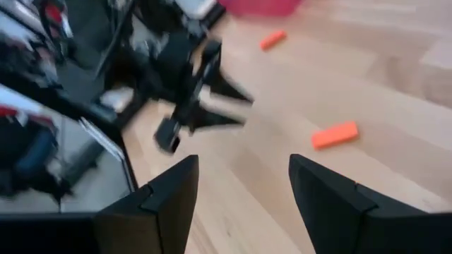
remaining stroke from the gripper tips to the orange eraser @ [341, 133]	0.183 metres
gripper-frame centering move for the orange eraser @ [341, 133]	right: 0.143 metres / down: 0.061 metres
